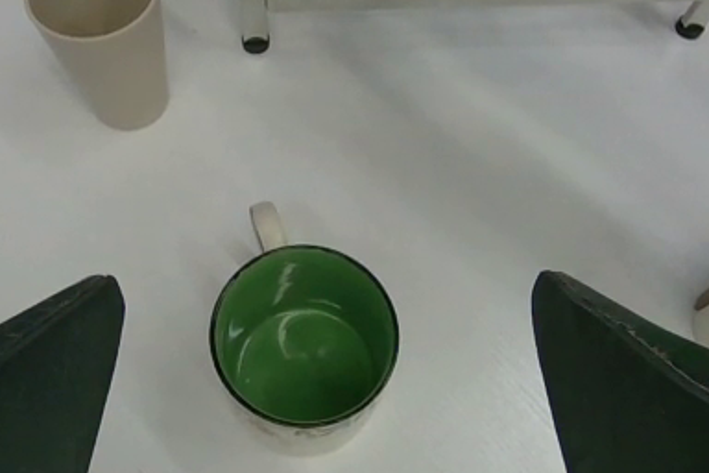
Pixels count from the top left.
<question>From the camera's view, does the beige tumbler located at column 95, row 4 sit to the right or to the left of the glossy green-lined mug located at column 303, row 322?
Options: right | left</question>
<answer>left</answer>
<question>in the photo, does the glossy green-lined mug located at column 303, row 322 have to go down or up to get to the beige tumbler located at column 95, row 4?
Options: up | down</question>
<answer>up</answer>
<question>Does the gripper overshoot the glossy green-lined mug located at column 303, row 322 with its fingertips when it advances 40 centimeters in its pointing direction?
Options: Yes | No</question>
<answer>Yes</answer>
